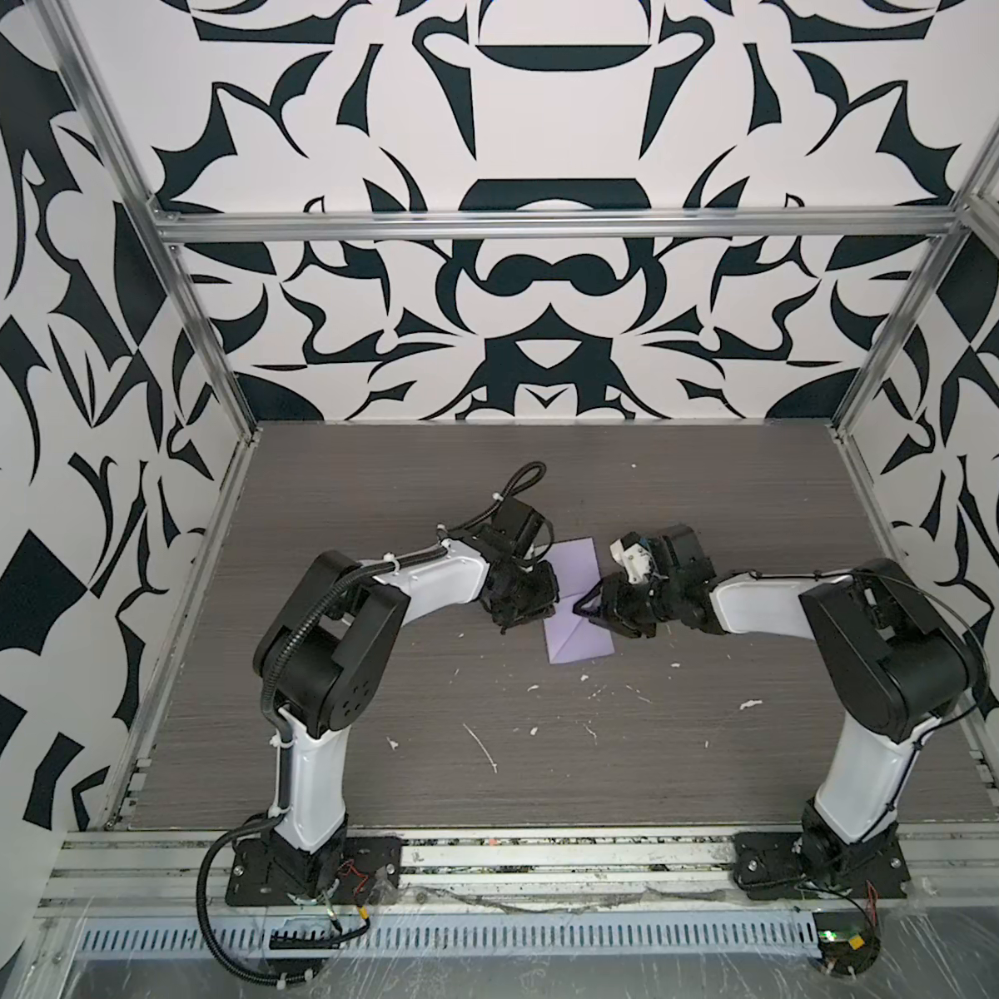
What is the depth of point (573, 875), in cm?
75.8
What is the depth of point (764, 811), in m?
0.805
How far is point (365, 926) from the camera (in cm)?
70.6
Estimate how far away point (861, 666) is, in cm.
50.6
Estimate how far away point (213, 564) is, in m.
1.067
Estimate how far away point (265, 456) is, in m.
1.248
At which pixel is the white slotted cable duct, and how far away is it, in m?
(136, 935), 0.717 m
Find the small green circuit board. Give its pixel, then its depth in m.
(850, 940), 0.719 m
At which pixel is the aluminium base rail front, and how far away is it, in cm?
(92, 873), 76.5 cm
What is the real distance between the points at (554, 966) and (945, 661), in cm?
52.6
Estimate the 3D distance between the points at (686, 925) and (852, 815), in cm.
24.8
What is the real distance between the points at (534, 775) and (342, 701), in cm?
41.3
